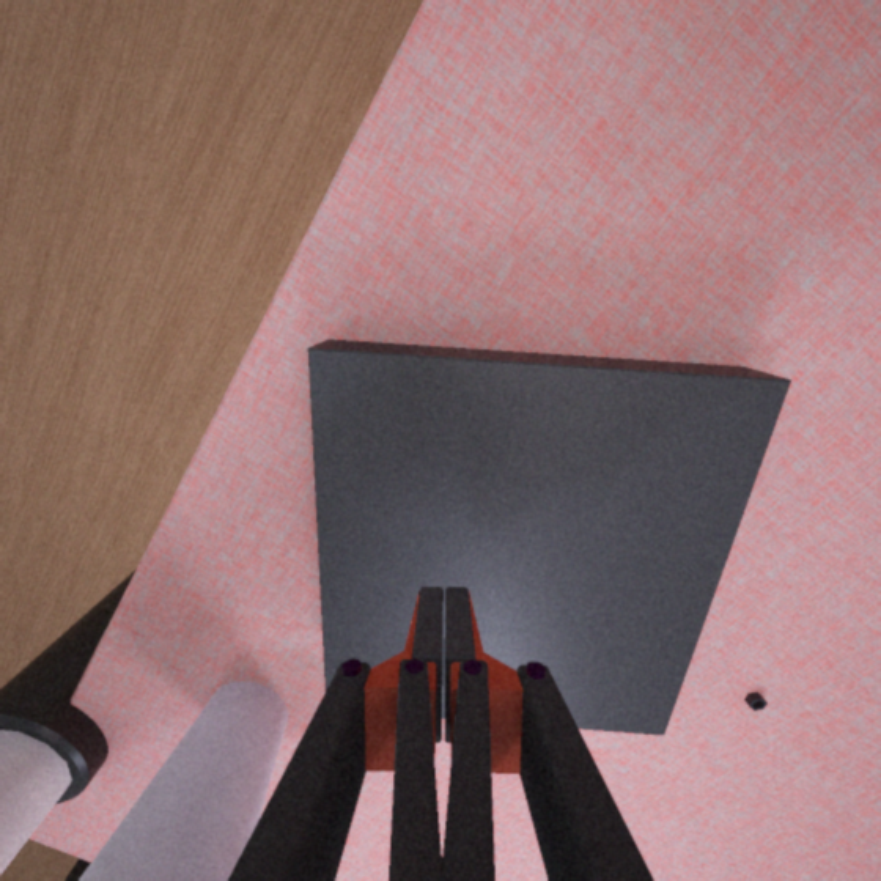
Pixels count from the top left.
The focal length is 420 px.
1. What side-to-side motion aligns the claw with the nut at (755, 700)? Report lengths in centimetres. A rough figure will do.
19 centimetres to the right
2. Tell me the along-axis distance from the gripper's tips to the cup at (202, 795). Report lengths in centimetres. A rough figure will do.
5 centimetres
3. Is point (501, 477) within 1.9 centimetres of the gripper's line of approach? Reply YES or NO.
NO
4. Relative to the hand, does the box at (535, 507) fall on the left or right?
Right
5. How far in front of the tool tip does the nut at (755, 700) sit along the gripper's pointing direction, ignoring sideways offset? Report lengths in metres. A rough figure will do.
0.10 metres
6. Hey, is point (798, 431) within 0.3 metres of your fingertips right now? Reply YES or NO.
YES
